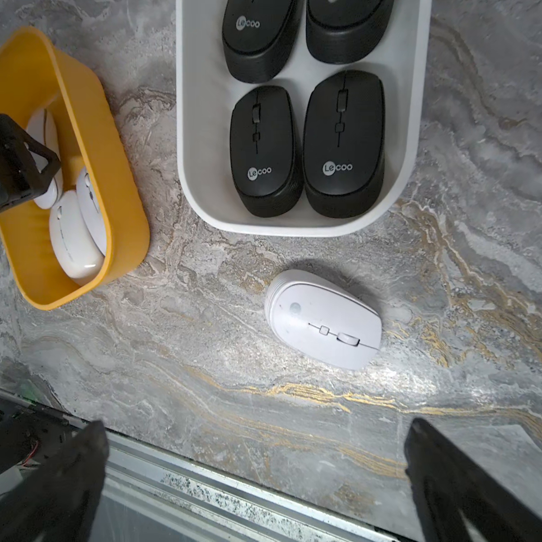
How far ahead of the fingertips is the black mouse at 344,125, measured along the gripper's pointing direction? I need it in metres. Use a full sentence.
Measured along the approach axis, the fingertips are short of the black mouse at 344,125 by 0.173 m.

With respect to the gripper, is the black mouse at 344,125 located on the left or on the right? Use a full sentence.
The black mouse at 344,125 is positioned to the gripper's right.

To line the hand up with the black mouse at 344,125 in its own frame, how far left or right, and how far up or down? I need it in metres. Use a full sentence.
The sideways and vertical offset from the gripper's axis to the black mouse at 344,125 is 0.058 m right and 0.074 m up.

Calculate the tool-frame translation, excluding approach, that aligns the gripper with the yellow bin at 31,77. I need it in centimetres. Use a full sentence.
The sideways and vertical offset from the gripper's axis to the yellow bin at 31,77 is 26.1 cm left and 11.1 cm up.

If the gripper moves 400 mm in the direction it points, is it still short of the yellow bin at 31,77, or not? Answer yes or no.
No.

